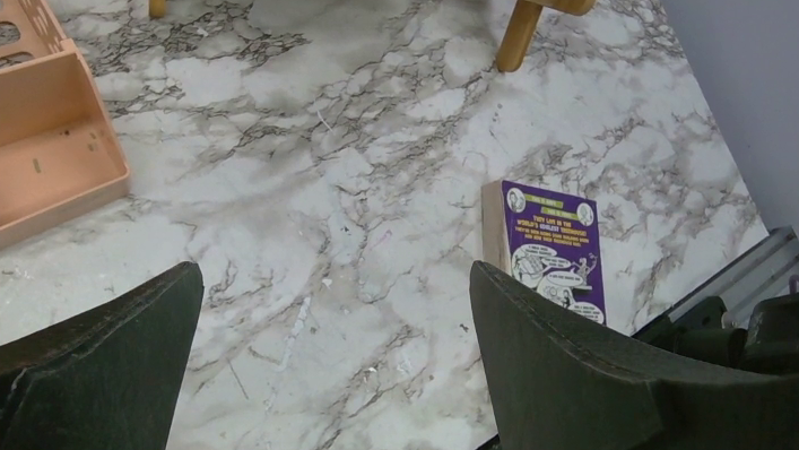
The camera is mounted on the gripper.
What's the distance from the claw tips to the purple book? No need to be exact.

Approx. 0.36 meters

